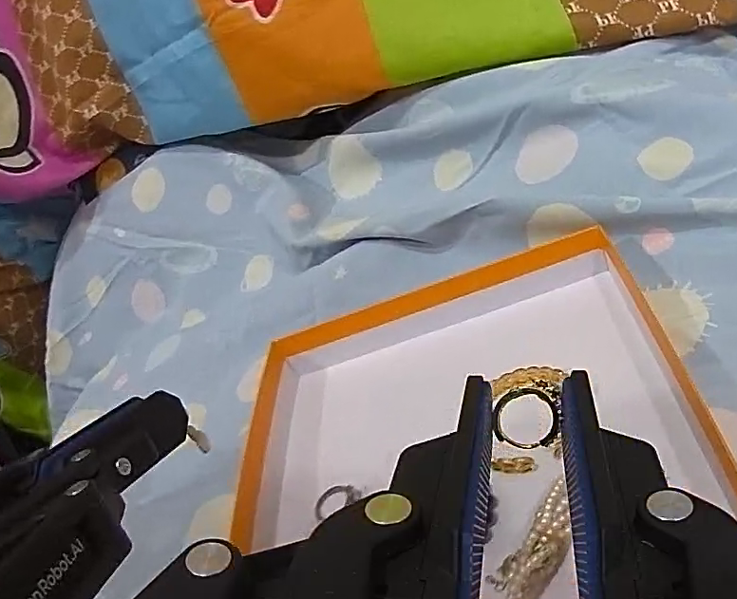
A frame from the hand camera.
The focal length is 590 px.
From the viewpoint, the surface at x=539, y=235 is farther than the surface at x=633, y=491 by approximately 10.0 inches.
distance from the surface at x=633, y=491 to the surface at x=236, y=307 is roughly 16.6 inches
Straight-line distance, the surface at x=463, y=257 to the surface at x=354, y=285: 2.9 inches.
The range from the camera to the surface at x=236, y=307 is 18.7 inches.
